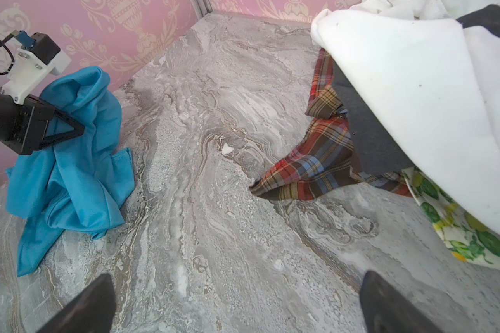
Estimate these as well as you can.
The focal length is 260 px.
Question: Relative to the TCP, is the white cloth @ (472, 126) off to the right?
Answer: Yes.

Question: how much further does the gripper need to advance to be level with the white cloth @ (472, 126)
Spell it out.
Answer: Ten centimetres.

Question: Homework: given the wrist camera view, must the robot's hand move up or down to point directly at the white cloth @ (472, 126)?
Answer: Up.

